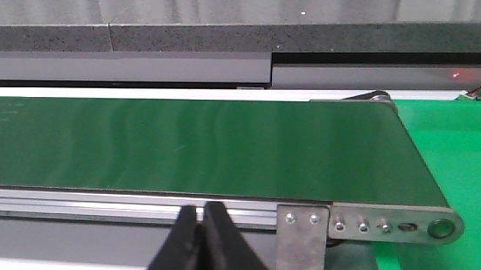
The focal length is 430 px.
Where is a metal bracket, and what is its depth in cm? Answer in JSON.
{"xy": [301, 223], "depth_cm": 29.3}
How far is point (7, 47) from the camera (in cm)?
62.1
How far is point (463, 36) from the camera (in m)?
0.535
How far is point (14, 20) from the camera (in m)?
0.627
